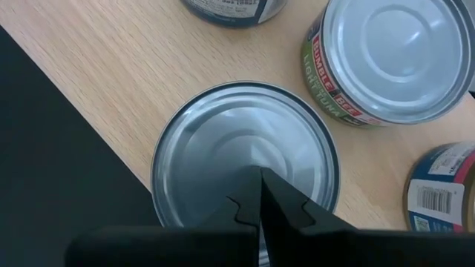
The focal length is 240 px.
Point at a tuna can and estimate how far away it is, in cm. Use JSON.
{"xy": [246, 125], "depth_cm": 9.9}
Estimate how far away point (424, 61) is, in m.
0.112
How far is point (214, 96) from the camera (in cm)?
9.8
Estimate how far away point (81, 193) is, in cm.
13.5
